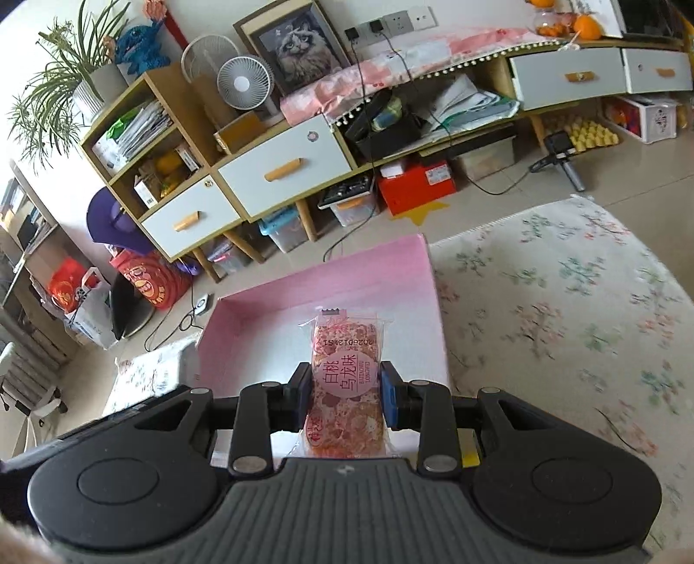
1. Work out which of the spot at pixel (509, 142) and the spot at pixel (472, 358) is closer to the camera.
spot at pixel (472, 358)
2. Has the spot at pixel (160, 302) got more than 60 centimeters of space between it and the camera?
Yes
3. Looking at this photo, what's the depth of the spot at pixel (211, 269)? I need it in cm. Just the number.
120.5
